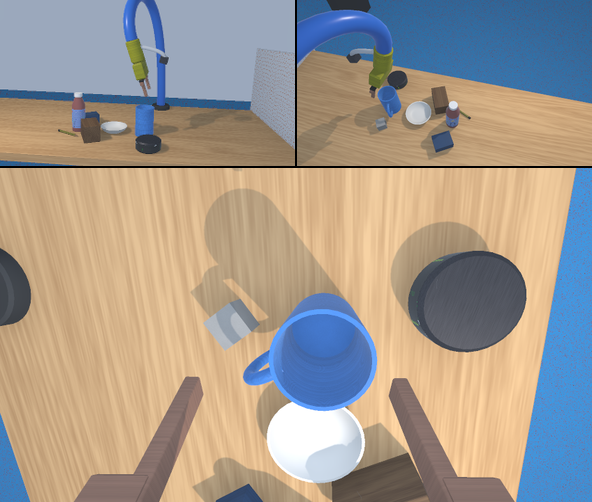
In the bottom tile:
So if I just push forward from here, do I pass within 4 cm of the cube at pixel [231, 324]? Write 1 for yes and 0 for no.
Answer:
0
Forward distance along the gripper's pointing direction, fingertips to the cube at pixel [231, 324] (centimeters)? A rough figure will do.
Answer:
13 cm
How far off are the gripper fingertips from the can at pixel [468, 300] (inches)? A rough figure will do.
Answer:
7 in
